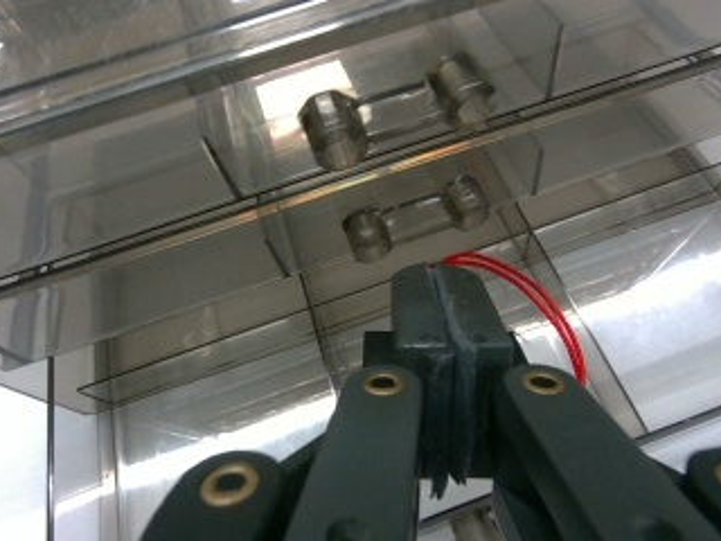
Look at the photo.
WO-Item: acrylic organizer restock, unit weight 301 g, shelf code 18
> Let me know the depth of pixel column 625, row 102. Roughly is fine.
11 cm, roughly.
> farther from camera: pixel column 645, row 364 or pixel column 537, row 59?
Pixel column 645, row 364 is the farther one.
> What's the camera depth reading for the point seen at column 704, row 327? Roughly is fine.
Looks like 14 cm.
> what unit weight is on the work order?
The unit weight is 301 g.
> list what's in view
Clear plastic drawers with bar handles, a dark gripper with brass-coloured bushings, and a red cord or wire.
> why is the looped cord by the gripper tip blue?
It's not blue, it's red.
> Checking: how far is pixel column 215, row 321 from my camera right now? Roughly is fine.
About 17 cm.
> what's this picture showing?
A dark gripper with its fingers closed is in front of a set of clear plastic drawers, with a thin red looped cord or wire behind the fingertips.
